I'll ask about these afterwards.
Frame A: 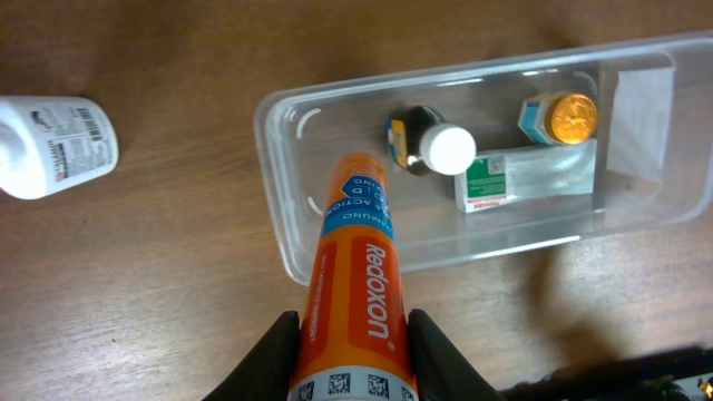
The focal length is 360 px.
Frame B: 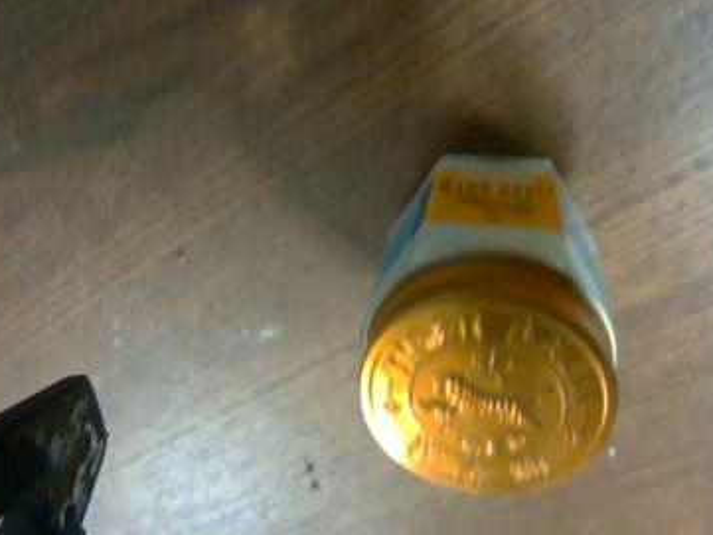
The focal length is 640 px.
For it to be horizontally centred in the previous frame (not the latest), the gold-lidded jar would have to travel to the left.
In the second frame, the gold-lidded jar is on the right.
